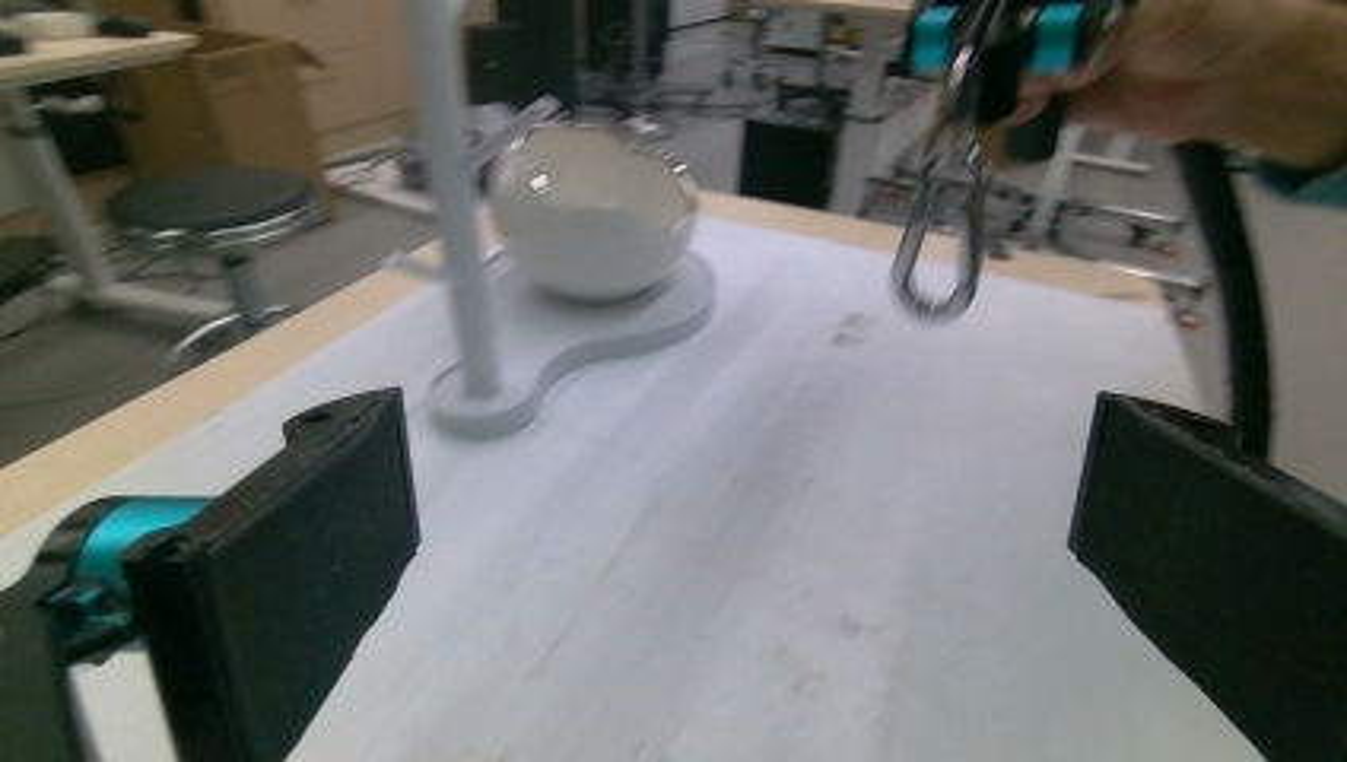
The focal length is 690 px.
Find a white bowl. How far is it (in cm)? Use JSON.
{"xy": [614, 230], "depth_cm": 40.5}
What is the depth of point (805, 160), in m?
2.10
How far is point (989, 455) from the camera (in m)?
0.37
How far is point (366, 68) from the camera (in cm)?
278.3
